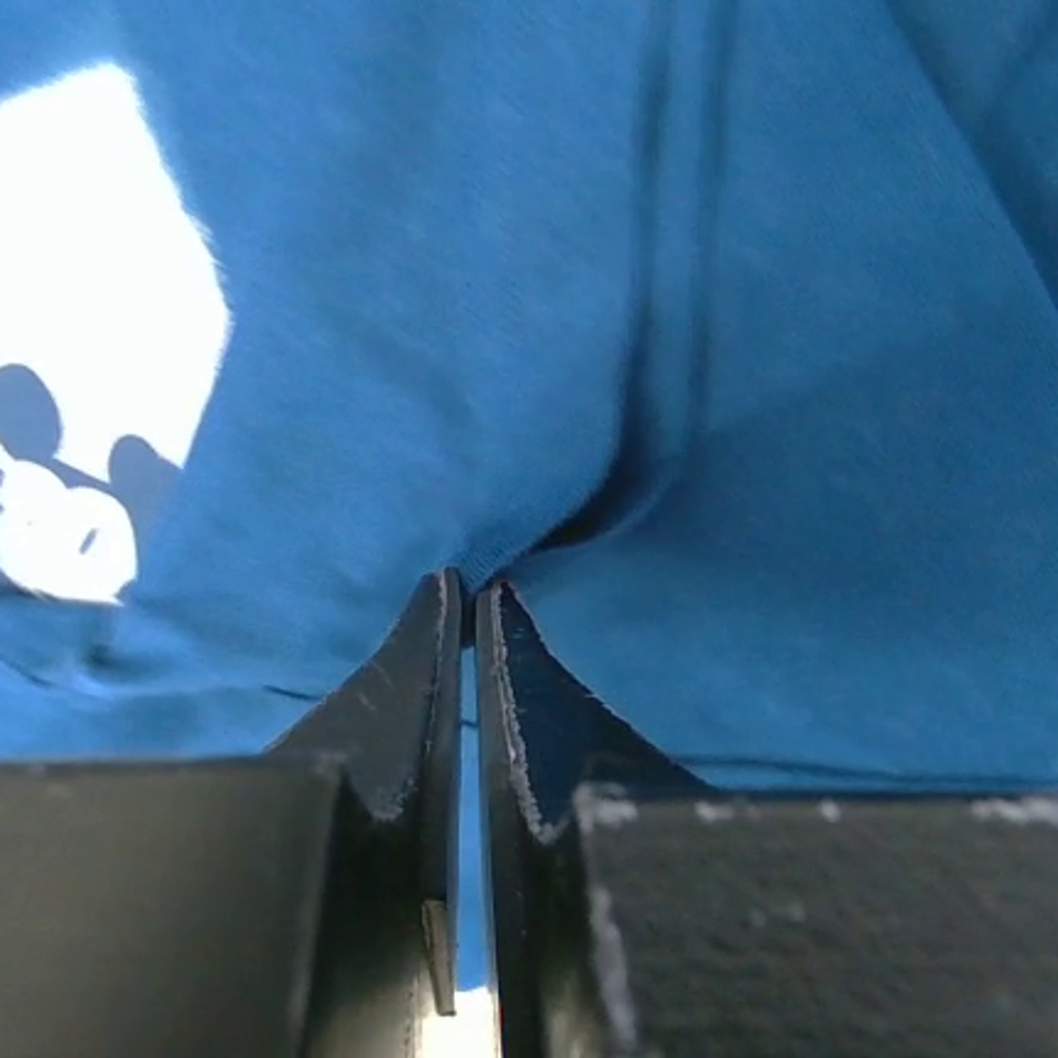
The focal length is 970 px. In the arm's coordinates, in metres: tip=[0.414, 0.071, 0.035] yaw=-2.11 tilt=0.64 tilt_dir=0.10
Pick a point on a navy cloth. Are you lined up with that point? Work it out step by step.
Navy cloth: pixel (673, 234)
Spot straight below the gripper: (508, 559)
Gap right in the picture ~ 0.024 m
Gap up in the picture ~ 0.054 m
Picture right, in the arm's axes = (cos(yaw), sin(yaw)) = (cos(-2.11), sin(-2.11)) = (-0.513, -0.858)
Picture up, in the arm's axes = (-sin(yaw), cos(yaw)) = (0.858, -0.513)
Move = gap right * picture right + gap up * picture up = 0.024 * (-0.513, -0.858) + 0.054 * (0.858, -0.513) = (0.034, -0.048) m
Goal = tip + move = (0.414, 0.071) + (0.034, -0.048) = (0.448, 0.023) m
Distance to move = sqrt(0.034**2 + (-0.048)**2) = 0.059 m
Lined up (within 0.02 m)? 0.059 >= 0.02, so no
